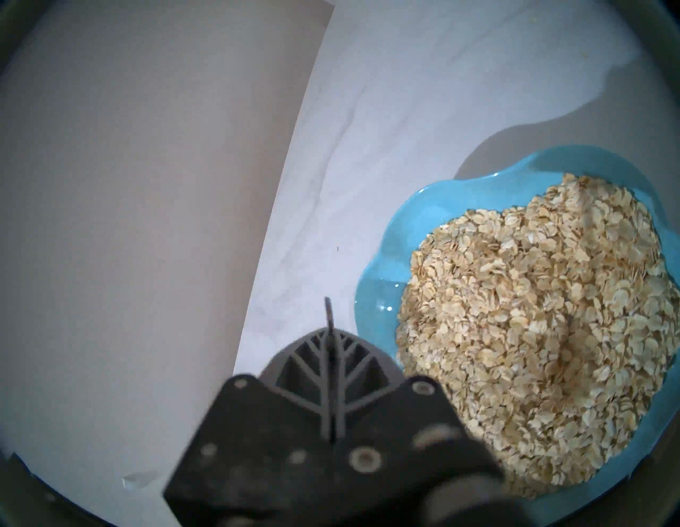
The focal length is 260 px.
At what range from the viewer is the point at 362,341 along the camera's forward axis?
0.108m

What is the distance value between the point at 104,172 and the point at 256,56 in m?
0.608

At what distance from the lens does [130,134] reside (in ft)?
2.195

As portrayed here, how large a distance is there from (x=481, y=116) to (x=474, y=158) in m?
0.041

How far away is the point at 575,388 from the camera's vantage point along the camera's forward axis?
105 mm

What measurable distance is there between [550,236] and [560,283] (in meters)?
0.028

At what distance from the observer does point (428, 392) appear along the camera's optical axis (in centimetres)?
7.2

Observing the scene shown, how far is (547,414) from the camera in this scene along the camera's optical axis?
112mm

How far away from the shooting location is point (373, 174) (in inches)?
13.75

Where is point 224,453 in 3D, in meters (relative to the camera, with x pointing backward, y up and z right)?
(-0.049, -0.041, -0.024)

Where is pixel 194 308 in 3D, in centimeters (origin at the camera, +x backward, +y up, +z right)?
(-88.2, -17.1, -50.1)

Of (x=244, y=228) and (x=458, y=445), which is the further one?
(x=244, y=228)

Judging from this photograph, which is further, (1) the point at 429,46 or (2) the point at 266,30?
(2) the point at 266,30

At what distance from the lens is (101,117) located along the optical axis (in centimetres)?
61.1

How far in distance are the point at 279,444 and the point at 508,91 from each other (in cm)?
28.0

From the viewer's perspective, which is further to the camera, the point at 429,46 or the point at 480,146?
the point at 429,46

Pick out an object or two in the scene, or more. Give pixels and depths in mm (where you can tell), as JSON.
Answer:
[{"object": "handle", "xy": [327, 310]}, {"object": "blue bowl", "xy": [378, 265], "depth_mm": 236}]

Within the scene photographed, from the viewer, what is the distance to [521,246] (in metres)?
0.151
